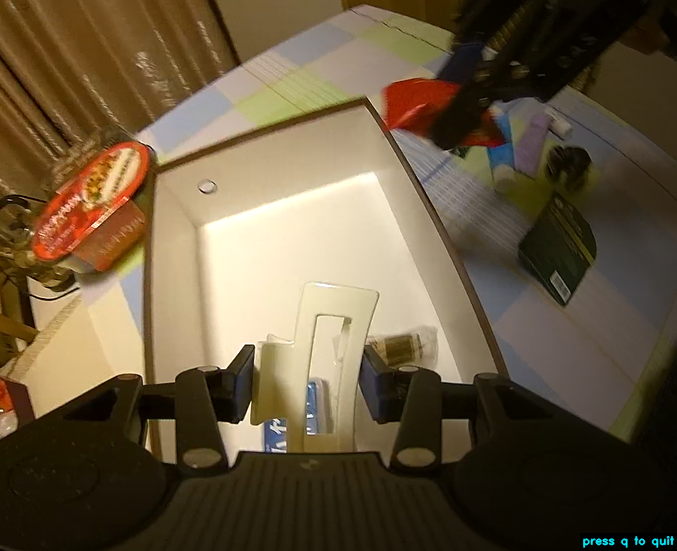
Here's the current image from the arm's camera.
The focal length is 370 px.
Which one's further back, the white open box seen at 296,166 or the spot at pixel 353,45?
The spot at pixel 353,45
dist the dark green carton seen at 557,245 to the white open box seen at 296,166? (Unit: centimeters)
Approx. 29.6 cm
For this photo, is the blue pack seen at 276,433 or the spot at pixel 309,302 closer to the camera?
The spot at pixel 309,302
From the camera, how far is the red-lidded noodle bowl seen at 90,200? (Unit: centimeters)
Approx. 37.1 cm
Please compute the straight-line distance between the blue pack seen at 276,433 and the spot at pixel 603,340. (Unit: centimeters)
Approx. 33.2 cm
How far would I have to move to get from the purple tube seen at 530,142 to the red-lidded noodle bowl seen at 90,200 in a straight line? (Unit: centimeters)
Approx. 56.3 cm
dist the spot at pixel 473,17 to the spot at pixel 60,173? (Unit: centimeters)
Approx. 55.4 cm
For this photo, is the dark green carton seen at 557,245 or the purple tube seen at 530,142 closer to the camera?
The dark green carton
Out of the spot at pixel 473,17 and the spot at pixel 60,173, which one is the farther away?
The spot at pixel 60,173
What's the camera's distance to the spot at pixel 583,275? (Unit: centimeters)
Approx. 33.6 cm
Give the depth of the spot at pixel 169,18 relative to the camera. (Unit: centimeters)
Approx. 106.1 cm
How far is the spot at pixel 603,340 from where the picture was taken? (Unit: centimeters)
Approx. 30.3 cm
